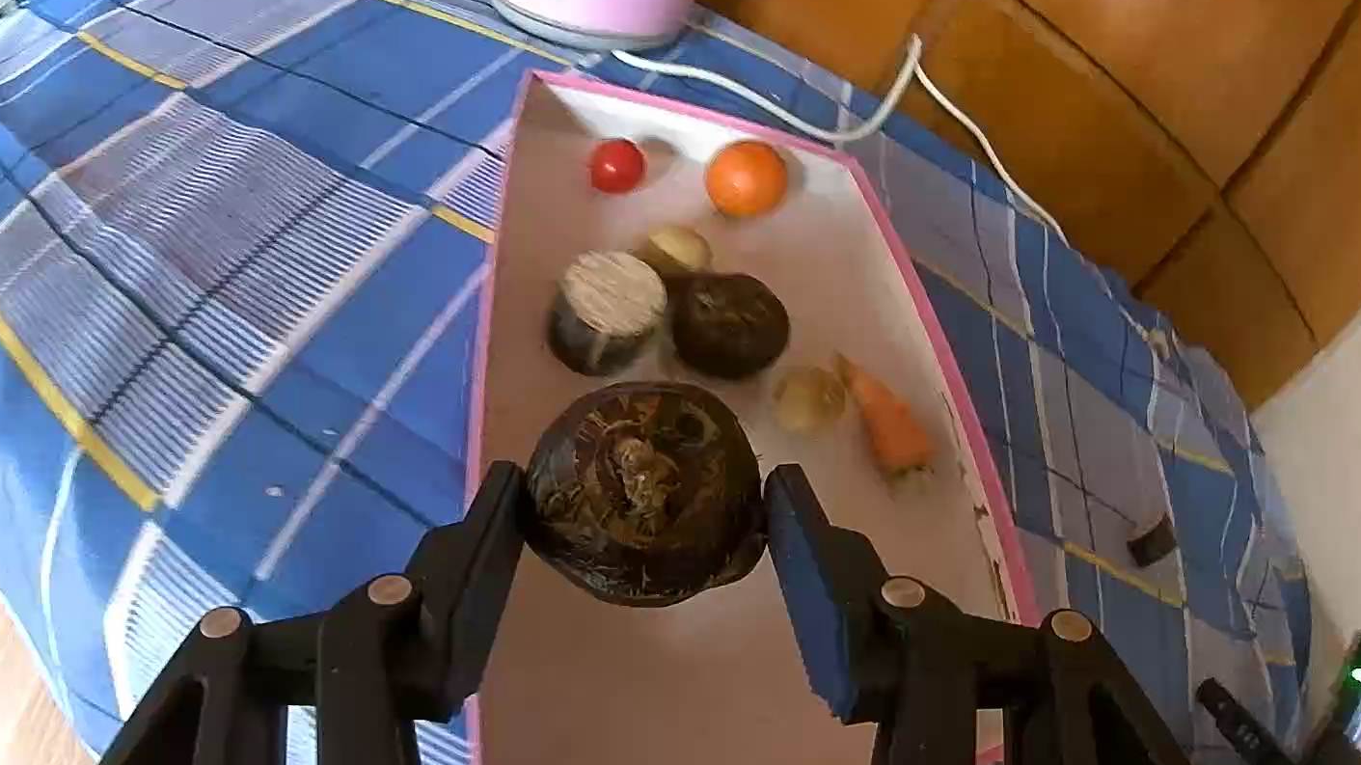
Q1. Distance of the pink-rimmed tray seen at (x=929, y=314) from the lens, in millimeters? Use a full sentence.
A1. The range from the camera to the pink-rimmed tray seen at (x=929, y=314) is 247 mm.

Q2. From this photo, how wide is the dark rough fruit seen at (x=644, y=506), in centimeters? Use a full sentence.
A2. A grasp on the dark rough fruit seen at (x=644, y=506) requires a jaw opening of about 4.3 cm.

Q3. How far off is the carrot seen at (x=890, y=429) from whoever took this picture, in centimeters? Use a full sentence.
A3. Relative to the camera, the carrot seen at (x=890, y=429) sits at a depth of 21.3 cm.

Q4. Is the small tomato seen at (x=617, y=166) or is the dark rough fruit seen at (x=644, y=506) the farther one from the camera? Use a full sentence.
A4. Of the small tomato seen at (x=617, y=166) and the dark rough fruit seen at (x=644, y=506), the camera is farther from the small tomato.

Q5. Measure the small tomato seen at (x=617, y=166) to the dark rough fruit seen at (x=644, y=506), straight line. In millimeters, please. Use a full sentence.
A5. The small tomato seen at (x=617, y=166) and the dark rough fruit seen at (x=644, y=506) sit about 184 mm from each other.

